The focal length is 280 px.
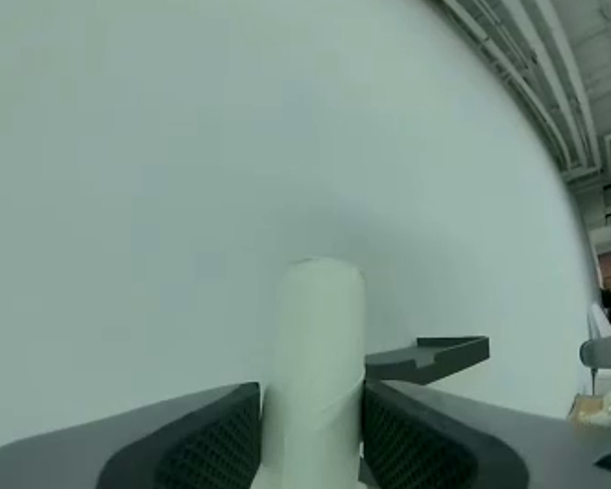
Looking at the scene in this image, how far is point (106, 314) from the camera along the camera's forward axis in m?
0.163

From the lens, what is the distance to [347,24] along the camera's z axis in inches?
17.92

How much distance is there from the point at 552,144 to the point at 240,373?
11.022ft

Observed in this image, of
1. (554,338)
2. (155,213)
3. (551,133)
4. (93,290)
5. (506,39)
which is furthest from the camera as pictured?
(551,133)

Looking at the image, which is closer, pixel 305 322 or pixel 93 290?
pixel 305 322

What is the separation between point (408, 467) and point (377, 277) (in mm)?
248

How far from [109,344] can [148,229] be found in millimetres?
86

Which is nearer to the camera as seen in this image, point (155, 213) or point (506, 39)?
point (155, 213)

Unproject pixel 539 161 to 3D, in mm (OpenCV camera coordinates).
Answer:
(1466, -530, 1406)

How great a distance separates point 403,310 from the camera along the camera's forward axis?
1.035 ft

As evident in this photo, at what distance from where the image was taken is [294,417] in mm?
89

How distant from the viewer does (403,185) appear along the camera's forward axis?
38.2 cm

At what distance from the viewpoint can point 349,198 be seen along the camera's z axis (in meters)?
0.314

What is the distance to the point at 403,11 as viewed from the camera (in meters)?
0.698

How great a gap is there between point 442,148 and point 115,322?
0.575m

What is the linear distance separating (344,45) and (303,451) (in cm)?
53.6

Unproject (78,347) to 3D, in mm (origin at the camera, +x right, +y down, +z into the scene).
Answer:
(-150, 67, 148)

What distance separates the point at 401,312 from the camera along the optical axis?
12.32 inches

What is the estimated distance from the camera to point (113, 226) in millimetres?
180

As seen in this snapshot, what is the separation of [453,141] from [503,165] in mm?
372

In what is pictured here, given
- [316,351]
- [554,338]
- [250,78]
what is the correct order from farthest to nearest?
1. [554,338]
2. [250,78]
3. [316,351]

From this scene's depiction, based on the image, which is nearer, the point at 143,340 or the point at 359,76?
the point at 143,340

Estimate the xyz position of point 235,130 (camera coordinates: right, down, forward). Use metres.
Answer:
(-0.068, -0.111, 0.256)
